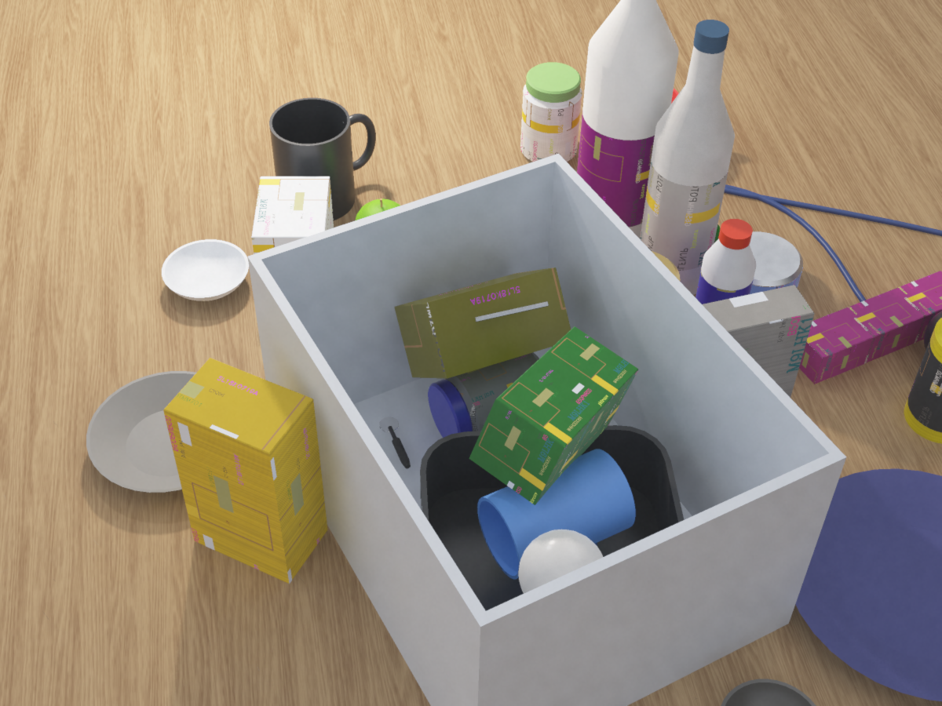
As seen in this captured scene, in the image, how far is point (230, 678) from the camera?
105.4 cm

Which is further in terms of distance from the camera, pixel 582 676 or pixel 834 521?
pixel 834 521

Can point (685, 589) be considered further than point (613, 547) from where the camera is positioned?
No

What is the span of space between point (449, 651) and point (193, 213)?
70.5 cm

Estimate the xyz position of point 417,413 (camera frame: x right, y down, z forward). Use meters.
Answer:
(-0.051, 0.057, 1.250)

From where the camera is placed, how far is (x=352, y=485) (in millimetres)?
1021

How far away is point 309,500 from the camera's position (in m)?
1.094

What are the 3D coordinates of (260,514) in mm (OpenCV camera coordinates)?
(-171, 132, 1060)

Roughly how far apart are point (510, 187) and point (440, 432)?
239mm

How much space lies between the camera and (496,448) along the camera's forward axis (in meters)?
1.035

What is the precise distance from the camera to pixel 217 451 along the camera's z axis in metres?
1.024

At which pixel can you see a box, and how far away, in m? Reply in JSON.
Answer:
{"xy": [870, 329], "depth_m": 1.286}

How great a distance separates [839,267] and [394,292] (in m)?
0.514

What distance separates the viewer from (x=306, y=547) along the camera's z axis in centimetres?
112.4

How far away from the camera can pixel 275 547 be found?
1085mm

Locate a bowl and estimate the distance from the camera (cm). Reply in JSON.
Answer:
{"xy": [205, 270], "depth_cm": 138.4}

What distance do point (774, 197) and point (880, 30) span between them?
0.409 meters

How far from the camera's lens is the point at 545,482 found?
1024mm

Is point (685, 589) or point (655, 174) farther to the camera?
point (655, 174)
